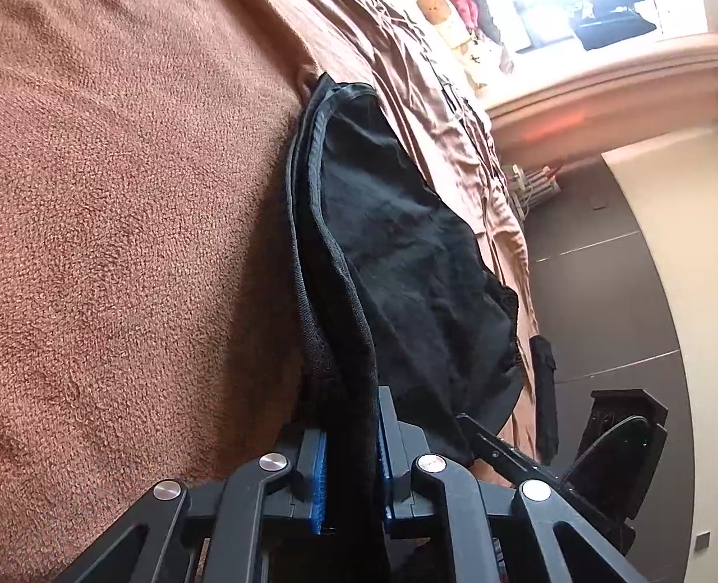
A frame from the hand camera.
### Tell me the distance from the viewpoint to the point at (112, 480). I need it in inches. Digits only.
2.5

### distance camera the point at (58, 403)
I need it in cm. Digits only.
5.9

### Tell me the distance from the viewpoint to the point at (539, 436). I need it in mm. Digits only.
667

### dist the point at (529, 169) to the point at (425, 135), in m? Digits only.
1.680

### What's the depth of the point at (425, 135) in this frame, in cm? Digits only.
49.4

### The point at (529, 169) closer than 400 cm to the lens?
yep

